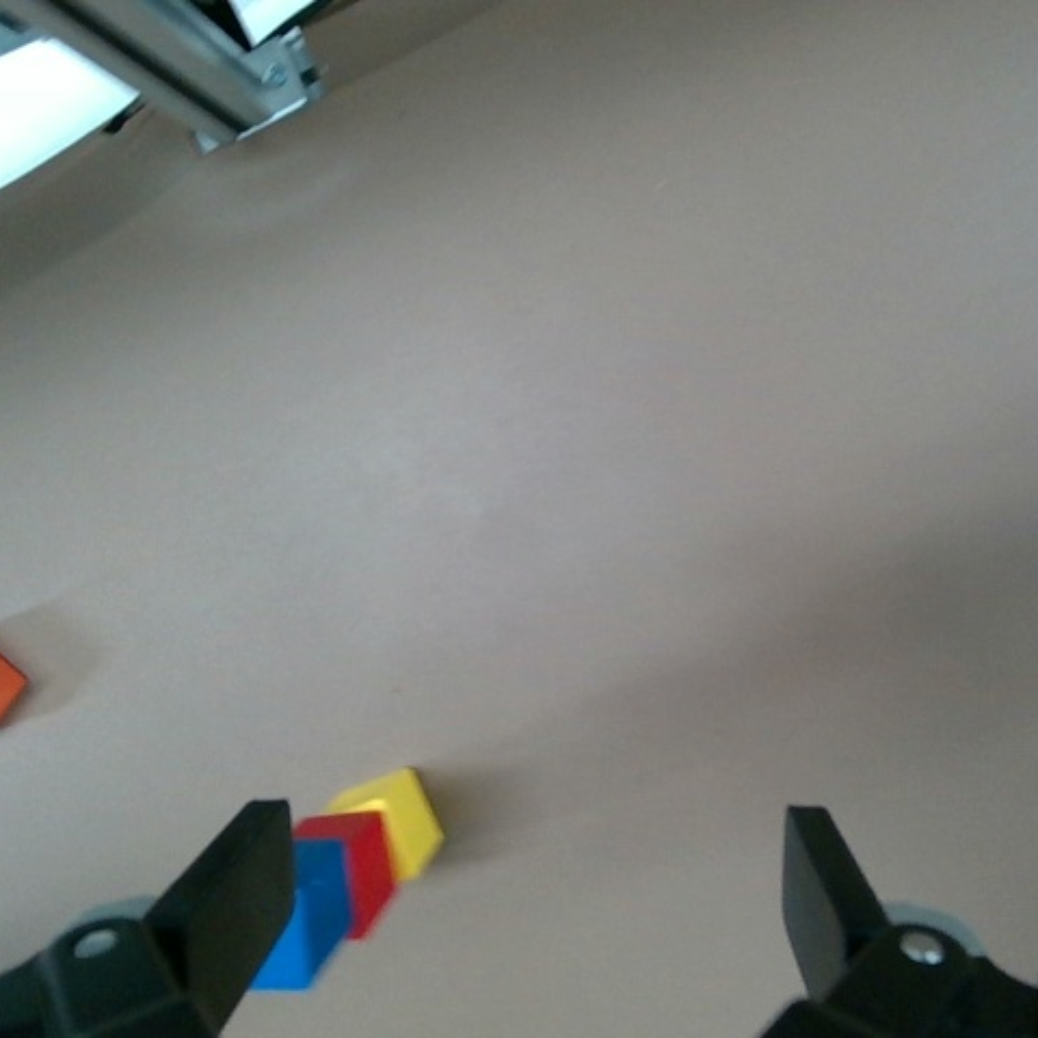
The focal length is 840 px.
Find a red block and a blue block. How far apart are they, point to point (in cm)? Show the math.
Red block: at (360, 831), depth ≈ 43.2 cm
Blue block: at (321, 920), depth ≈ 37.6 cm
Difference in the image plane ≈ 2.0 cm
Depth difference = 43.2 - 37.6 = 5.6 cm
Distance = √(difference in the image plane² + depth difference²) = √(2.0² + 5.6²) = 5.9 cm
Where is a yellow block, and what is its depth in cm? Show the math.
Pixel: (392, 794)
Edges: (363, 784), (433, 851)
Apparent span = √((433 - 363)² + (851 - 784)²) = 97 px
Actual span ≈ 5.7 cm
Distance from the camera = focal length × actual span / apparent span = 840 × 5.7 / 97 = 49.4 cm
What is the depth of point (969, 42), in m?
0.442
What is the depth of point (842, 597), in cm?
47.5
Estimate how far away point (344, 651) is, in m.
0.513
